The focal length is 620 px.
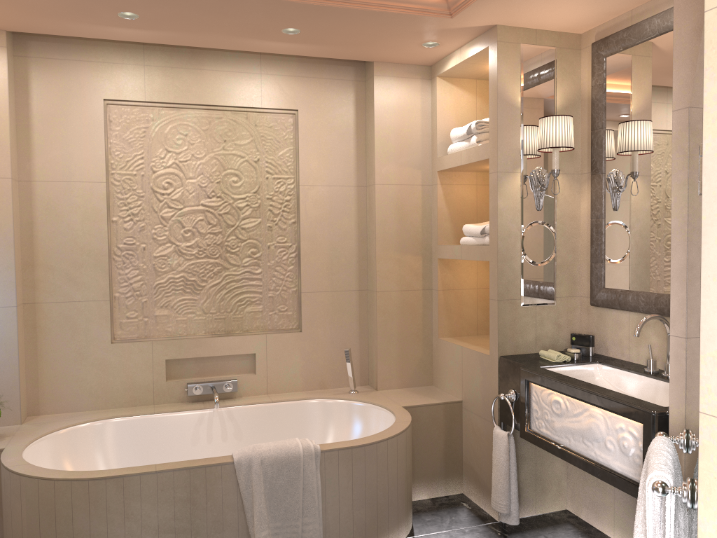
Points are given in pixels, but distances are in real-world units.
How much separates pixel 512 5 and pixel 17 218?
2643 mm

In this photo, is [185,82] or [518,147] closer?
[518,147]

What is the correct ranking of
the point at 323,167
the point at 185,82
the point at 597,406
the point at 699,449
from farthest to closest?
the point at 323,167
the point at 185,82
the point at 597,406
the point at 699,449

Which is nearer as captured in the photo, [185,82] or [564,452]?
[564,452]

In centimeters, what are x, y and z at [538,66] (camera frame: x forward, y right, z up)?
(313, 91, 102)

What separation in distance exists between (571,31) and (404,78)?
3.23 feet

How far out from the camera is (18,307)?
10.3 ft

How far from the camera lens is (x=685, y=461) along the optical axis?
154 centimetres

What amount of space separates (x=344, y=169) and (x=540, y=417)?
1.85 meters

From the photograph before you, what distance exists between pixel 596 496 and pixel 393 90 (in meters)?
2.48

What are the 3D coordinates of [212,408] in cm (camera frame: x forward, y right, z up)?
(344, -81, -77)

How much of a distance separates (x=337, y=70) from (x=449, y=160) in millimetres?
880

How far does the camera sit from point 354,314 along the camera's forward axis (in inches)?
151

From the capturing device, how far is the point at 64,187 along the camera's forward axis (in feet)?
10.8

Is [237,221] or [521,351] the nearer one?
[521,351]

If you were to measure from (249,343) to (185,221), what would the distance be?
79 cm

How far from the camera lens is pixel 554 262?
3.21 metres

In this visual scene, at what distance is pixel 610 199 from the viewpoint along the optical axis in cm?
301

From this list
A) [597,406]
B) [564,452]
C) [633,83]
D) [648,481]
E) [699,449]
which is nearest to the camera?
[699,449]

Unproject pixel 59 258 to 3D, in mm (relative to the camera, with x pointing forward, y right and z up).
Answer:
(3302, -1592, 58)

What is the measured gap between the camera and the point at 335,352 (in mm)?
3813

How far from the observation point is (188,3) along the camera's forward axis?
2.74 meters

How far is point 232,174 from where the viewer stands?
11.8 ft
